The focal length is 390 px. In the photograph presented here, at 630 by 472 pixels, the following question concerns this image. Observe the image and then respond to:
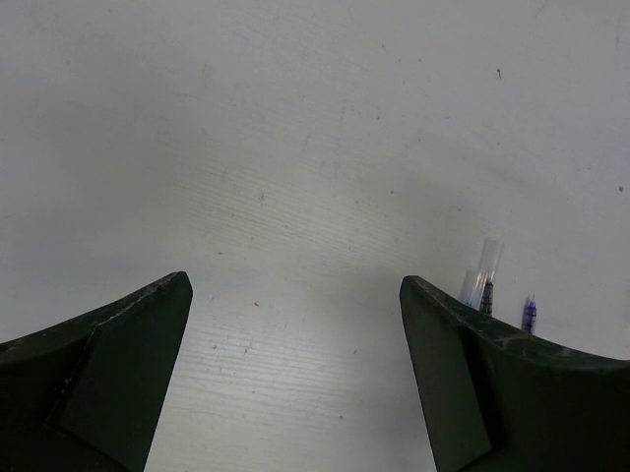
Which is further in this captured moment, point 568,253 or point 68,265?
point 568,253

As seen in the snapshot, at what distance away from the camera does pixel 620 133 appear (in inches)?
16.65

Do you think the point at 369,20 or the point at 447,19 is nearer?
the point at 369,20

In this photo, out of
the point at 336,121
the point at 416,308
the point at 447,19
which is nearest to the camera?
the point at 416,308

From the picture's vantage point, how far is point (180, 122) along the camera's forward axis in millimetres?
270

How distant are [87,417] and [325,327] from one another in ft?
0.79

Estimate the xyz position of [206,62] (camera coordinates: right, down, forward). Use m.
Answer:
(-0.073, -0.127, 0.275)

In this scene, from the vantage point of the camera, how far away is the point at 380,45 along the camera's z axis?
12.63 inches

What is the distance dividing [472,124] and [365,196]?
0.427 feet

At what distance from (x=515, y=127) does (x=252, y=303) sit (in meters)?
0.30

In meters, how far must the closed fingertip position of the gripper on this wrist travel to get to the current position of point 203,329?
0.16

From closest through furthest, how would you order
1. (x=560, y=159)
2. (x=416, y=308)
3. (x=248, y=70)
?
(x=416, y=308) < (x=248, y=70) < (x=560, y=159)

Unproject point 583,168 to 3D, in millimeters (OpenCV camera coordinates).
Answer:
(292, -75, 405)

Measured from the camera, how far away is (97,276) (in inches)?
10.09

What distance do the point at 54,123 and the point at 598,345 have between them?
0.55 metres

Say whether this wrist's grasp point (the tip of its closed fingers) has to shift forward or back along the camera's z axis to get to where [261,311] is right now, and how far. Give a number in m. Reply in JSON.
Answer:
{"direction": "forward", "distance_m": 0.145}

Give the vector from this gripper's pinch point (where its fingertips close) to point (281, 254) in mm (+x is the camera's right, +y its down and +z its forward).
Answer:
(-15, -5, 148)

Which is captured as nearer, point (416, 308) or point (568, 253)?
point (416, 308)

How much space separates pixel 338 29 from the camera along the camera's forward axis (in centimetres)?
30.8

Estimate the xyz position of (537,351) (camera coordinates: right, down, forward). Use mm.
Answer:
(45, 22, 75)

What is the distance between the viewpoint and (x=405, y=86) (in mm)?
330

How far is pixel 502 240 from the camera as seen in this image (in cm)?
37.1

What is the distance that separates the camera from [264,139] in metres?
0.29

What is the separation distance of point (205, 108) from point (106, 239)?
0.372ft

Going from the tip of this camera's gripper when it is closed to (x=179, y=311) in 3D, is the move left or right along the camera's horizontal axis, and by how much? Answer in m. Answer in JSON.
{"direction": "left", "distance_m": 0.041}

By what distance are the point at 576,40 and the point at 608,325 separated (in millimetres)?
310

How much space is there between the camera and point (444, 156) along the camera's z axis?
34.6 cm
